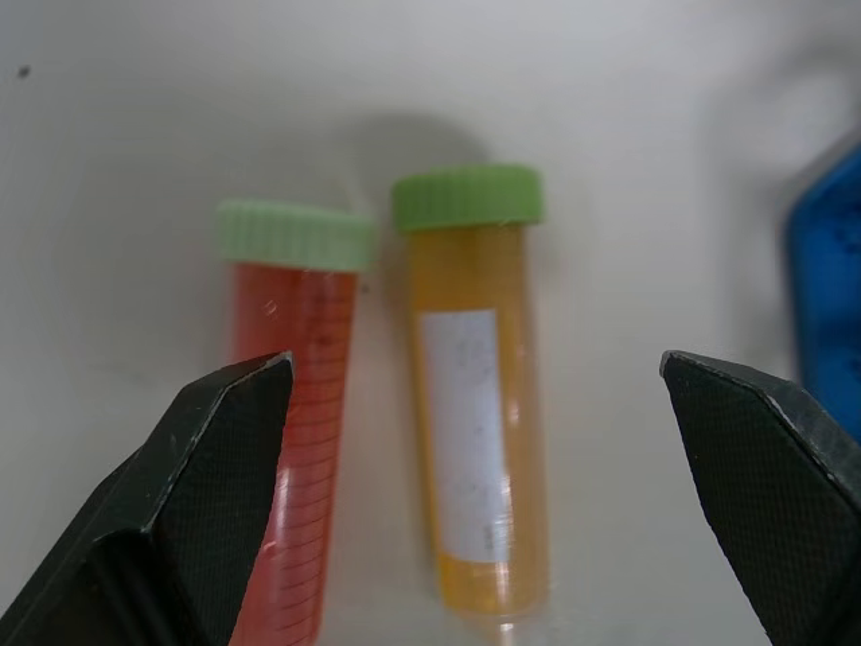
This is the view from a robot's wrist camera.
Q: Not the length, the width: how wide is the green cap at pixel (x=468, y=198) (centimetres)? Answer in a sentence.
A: The width across the green cap at pixel (x=468, y=198) works out to 1.3 cm.
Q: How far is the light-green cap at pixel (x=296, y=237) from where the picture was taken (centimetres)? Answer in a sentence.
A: The distance between the lens and the light-green cap at pixel (x=296, y=237) is 11.4 cm.
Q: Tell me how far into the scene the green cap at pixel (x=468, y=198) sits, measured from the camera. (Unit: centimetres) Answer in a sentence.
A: Measured from the camera, the green cap at pixel (x=468, y=198) is 11.5 cm away.
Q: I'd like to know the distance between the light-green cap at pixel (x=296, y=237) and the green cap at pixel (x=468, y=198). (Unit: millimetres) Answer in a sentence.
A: A straight line from the light-green cap at pixel (x=296, y=237) to the green cap at pixel (x=468, y=198) would be 38 mm long.
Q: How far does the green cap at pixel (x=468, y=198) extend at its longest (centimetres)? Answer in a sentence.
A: The real-world length of the green cap at pixel (x=468, y=198) comes to approximately 3.4 cm.
